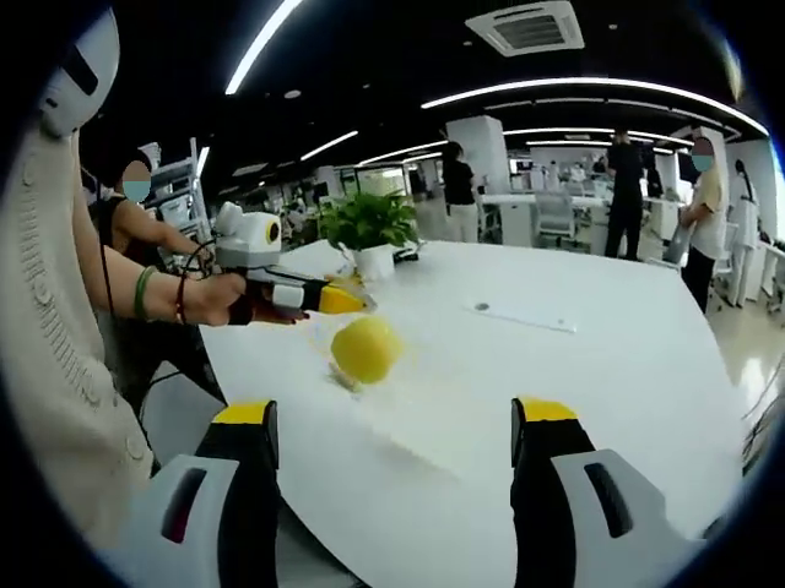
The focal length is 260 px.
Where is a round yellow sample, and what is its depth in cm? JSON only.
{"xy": [364, 349], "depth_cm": 28.0}
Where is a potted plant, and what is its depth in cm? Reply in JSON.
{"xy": [368, 233], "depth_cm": 85.0}
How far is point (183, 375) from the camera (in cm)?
35.6
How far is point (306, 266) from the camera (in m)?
1.378
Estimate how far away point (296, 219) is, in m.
5.691
